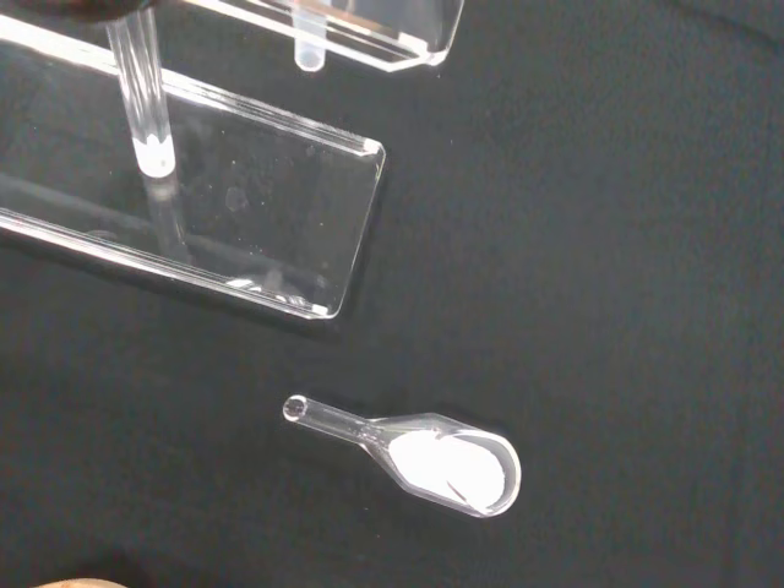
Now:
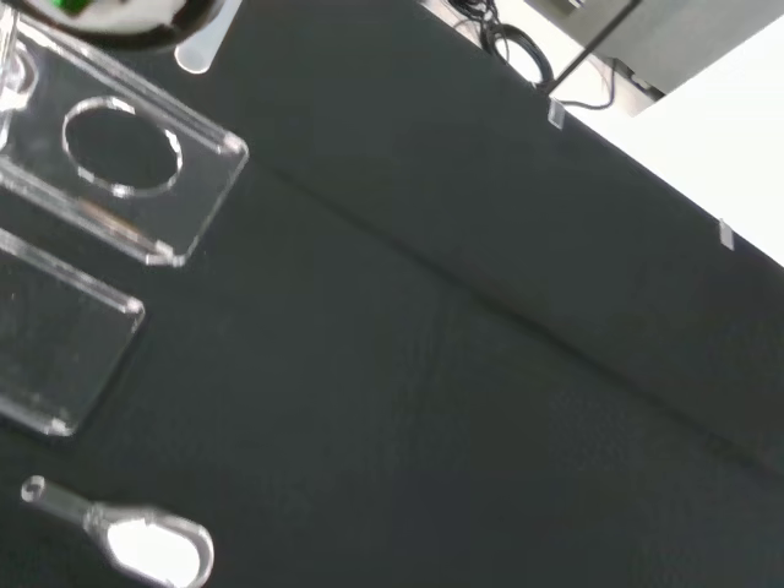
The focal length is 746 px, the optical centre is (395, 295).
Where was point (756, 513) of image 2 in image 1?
out of view
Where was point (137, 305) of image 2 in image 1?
[376, 146]
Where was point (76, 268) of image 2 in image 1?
[296, 114]
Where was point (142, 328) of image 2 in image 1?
[386, 173]
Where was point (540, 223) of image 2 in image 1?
out of view
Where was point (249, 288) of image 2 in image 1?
[506, 99]
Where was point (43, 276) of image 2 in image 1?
[262, 129]
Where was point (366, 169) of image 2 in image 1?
out of view
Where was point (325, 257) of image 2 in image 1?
[598, 37]
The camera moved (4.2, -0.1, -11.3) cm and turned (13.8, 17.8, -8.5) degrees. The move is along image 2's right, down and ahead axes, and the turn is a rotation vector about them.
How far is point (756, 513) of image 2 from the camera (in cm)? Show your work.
In image 1: out of view, so can't triangulate
Estimated depth ≈ 72.3 cm
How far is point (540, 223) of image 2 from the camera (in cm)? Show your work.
In image 1: out of view, so can't triangulate
Estimated depth ≈ 75.8 cm
